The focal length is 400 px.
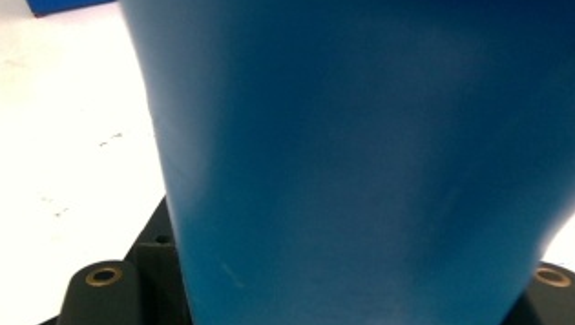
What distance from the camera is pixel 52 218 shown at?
18.8 centimetres

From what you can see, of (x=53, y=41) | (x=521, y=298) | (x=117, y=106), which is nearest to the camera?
(x=521, y=298)

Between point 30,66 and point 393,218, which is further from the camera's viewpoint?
point 30,66

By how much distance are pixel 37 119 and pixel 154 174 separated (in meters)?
0.09

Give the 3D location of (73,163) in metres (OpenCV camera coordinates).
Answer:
(-0.120, 0.000, 0.216)

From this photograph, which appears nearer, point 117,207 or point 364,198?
point 364,198

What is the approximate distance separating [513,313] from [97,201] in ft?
0.62

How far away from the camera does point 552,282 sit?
0.08 metres

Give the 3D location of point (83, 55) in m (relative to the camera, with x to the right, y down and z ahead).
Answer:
(-0.157, -0.082, 0.298)

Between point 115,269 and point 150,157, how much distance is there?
0.16 meters

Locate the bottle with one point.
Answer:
(369, 148)

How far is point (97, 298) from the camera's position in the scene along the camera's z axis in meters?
0.07

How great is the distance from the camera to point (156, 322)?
7.9 centimetres

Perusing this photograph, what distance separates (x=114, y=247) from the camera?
179 mm

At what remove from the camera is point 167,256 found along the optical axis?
0.08 meters

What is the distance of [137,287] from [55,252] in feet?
0.44

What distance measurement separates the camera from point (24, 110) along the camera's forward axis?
246 mm

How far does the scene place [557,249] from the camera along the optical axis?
0.682 feet
